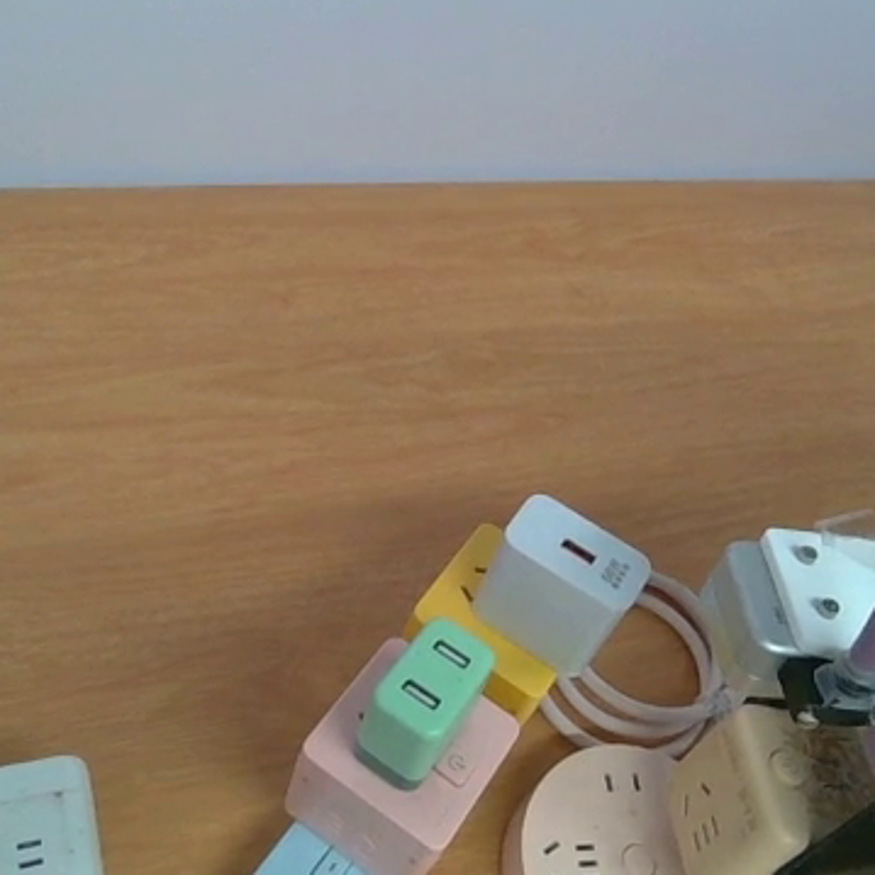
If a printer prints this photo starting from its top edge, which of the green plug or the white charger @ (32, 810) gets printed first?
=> the green plug
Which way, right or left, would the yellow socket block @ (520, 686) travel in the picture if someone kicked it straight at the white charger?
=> left
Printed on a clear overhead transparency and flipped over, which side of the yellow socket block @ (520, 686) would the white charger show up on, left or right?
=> right
